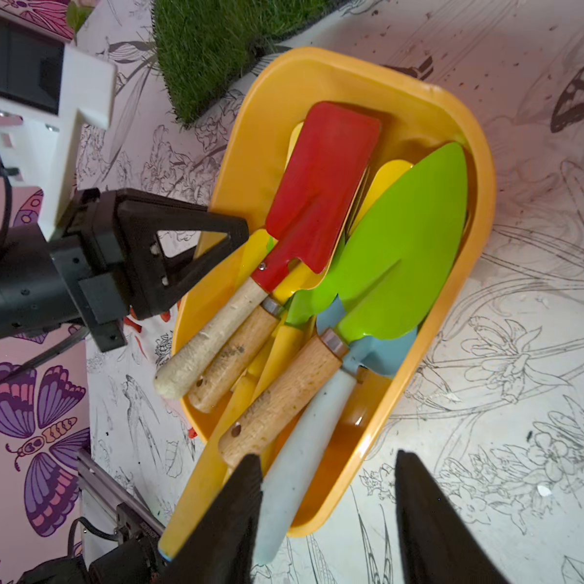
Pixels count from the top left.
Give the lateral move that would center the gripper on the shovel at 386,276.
I'd say 2.9 cm right.

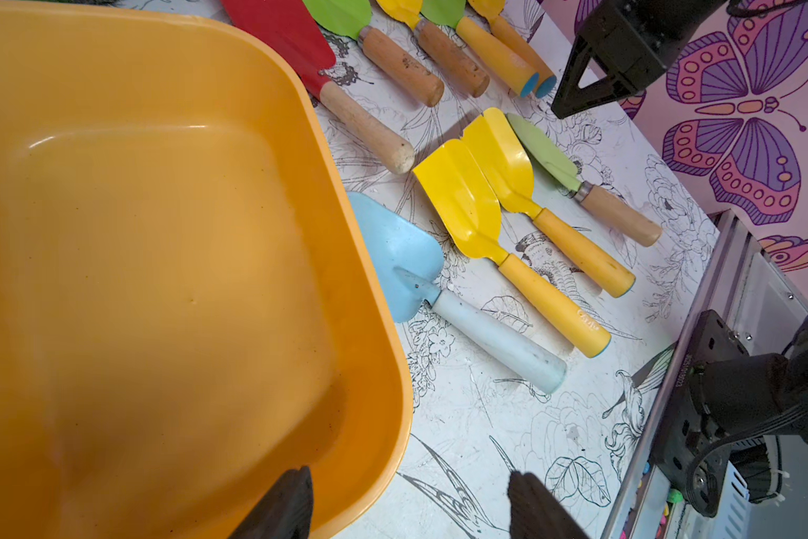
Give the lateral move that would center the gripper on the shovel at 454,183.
I'd say 3.3 cm right.

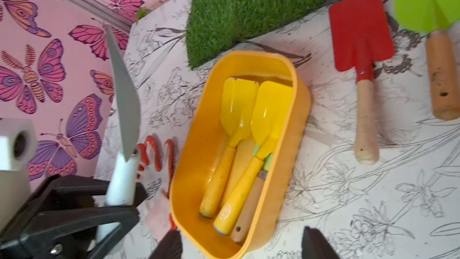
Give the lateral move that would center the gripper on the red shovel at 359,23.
I'd say 14.3 cm right.

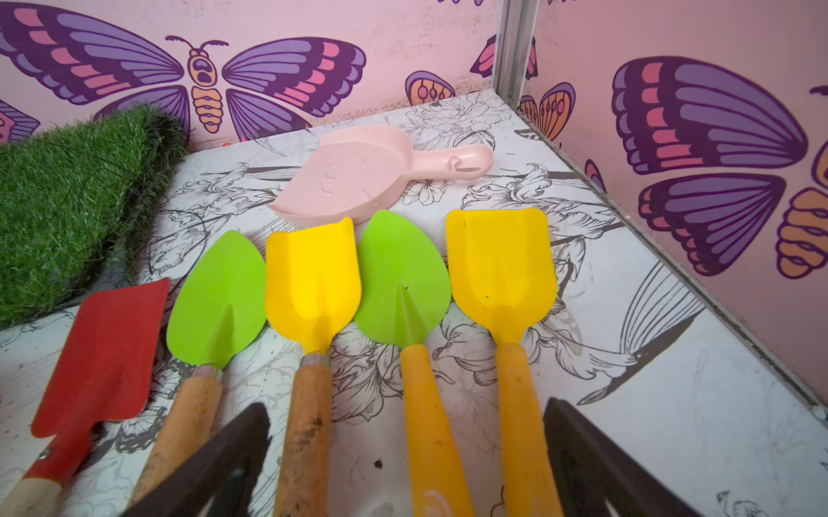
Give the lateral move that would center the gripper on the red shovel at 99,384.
I'd say 19.3 cm left.

